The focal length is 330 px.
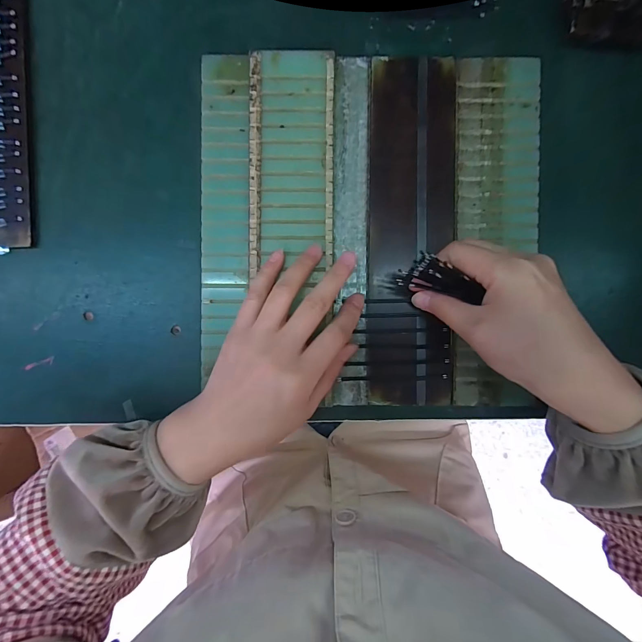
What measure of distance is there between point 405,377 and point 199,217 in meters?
0.20

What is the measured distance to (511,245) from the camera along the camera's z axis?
25.3 cm

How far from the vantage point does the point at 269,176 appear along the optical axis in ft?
0.81

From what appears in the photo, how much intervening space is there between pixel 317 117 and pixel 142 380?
9.65 inches

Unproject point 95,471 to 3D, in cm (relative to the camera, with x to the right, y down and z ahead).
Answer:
(-14.6, 9.7, 21.2)

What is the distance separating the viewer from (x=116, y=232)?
257 millimetres

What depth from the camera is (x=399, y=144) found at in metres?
0.25

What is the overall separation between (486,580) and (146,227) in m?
0.34

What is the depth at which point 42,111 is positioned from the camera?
0.830 feet

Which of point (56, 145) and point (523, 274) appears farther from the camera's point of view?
point (56, 145)

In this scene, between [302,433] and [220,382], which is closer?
[220,382]

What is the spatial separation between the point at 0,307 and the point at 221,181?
0.20 meters

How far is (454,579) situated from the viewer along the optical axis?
19.3cm

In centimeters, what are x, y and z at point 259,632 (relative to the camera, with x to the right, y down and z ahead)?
(-3.2, 16.2, 17.0)

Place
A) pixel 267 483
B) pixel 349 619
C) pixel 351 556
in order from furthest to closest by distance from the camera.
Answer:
pixel 267 483 → pixel 351 556 → pixel 349 619

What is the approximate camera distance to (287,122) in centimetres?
24.7

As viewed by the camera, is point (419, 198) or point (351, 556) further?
point (419, 198)

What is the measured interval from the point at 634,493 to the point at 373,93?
0.31 m

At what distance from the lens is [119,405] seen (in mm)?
258

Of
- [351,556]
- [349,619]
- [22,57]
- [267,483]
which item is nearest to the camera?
[349,619]

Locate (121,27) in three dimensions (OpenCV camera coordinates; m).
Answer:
(-0.156, -0.229, 0.256)

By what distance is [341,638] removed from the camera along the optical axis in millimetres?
167

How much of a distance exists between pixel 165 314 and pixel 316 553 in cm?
20.6
